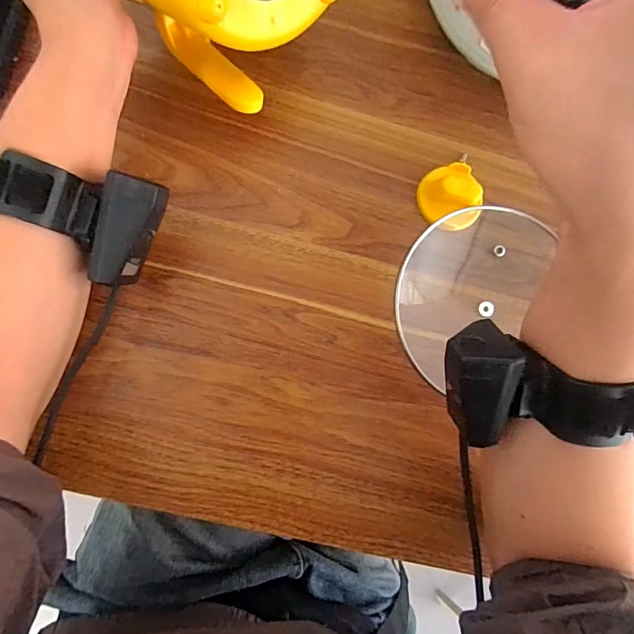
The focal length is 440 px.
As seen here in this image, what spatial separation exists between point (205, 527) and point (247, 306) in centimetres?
21.2

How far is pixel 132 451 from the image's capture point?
320 mm

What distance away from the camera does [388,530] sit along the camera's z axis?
336mm

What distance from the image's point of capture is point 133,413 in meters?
0.32

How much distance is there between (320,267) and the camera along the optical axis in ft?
1.14

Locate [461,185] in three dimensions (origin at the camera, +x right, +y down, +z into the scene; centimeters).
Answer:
(11.4, -10.4, 34.5)

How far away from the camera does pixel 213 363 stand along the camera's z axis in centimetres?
33.0

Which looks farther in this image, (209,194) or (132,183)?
(209,194)

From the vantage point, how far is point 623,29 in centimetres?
14.2

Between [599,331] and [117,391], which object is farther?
[117,391]

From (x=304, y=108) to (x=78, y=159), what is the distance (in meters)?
0.18

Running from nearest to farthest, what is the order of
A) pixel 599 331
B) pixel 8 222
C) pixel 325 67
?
pixel 599 331, pixel 8 222, pixel 325 67

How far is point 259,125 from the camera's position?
0.35 m

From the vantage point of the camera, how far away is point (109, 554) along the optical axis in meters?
0.38

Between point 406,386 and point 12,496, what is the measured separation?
26.3 cm

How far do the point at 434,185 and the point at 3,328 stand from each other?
31.3 cm

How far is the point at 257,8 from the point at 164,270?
0.608 ft

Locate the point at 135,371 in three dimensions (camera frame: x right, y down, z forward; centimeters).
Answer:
(-13.6, 4.1, 32.7)

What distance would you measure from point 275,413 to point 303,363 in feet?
0.14

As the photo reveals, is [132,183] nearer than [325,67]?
Yes

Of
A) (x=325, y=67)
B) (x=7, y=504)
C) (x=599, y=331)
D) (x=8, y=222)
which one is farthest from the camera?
(x=325, y=67)

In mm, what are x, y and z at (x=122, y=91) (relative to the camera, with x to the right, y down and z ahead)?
(-121, -141, 272)

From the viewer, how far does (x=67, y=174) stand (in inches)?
9.98
